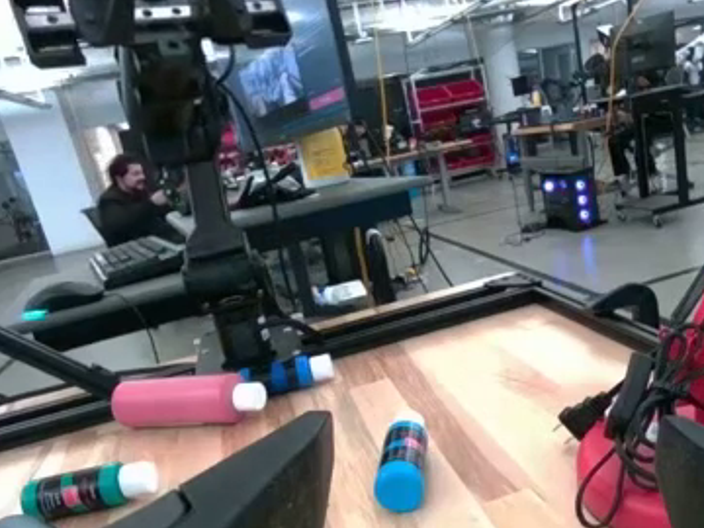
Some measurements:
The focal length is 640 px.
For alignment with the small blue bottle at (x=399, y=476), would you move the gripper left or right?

left

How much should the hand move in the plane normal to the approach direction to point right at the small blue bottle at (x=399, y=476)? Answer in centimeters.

left by 3.6, then down by 18.6

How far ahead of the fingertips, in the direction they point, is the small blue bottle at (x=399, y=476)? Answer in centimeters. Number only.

27.2

